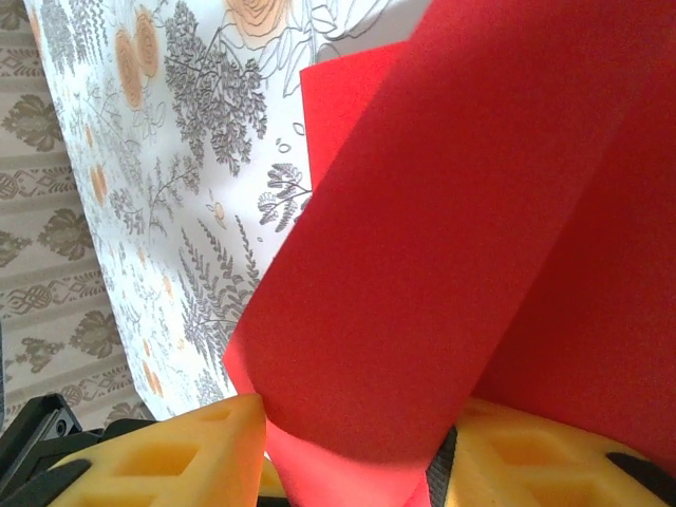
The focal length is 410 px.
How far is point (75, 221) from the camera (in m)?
0.544
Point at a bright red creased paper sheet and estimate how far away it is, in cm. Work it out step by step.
Pixel: (378, 314)
Endpoints: (331, 166), (533, 281)
Span in the image = sqrt((533 - 331)^2 + (281 - 166)^2) = 232 px
True span: about 3.8 cm
Depth = focal length * true span / span in the image = 410 * 3.8 / 232 = 6.7 cm
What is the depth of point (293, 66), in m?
0.108
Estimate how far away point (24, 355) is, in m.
0.518
